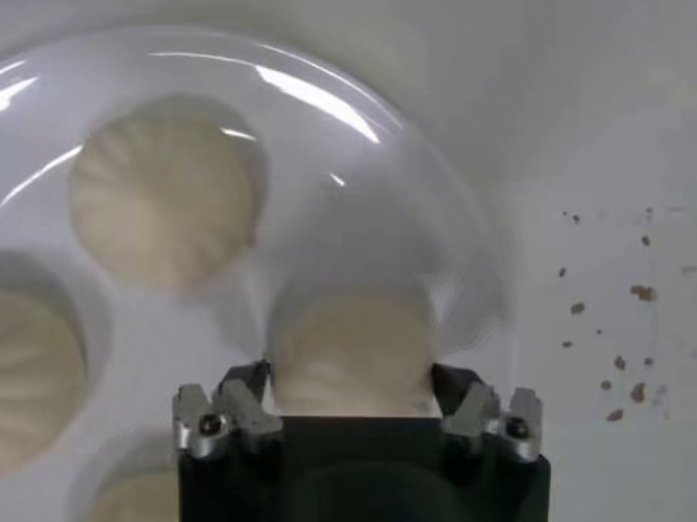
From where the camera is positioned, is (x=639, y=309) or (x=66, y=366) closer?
(x=66, y=366)

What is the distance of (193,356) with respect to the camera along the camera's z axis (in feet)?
0.753

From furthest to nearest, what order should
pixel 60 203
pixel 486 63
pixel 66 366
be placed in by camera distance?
pixel 486 63, pixel 60 203, pixel 66 366

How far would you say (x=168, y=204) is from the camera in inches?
7.87

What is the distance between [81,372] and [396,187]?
0.170m

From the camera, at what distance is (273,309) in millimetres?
235

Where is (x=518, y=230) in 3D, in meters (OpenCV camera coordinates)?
(0.093, -0.017, 0.258)

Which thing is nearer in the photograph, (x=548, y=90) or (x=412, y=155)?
(x=412, y=155)

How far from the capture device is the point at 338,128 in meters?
0.224

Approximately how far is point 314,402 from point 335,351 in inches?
1.01

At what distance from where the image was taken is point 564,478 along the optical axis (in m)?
0.263

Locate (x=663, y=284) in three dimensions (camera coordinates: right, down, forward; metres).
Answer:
(0.179, 0.013, 0.272)

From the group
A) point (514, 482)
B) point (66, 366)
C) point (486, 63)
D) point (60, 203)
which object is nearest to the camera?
point (514, 482)

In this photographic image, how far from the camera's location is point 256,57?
8.34 inches

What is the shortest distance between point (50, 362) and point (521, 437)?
182 mm

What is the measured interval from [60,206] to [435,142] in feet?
0.627

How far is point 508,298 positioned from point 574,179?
77mm

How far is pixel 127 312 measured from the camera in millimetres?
224

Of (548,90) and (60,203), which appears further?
(548,90)

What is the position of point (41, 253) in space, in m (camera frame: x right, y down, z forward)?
(-0.148, -0.004, 0.216)

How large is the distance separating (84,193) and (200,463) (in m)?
0.131

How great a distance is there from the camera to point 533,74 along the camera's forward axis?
259mm

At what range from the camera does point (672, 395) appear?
27.3 cm
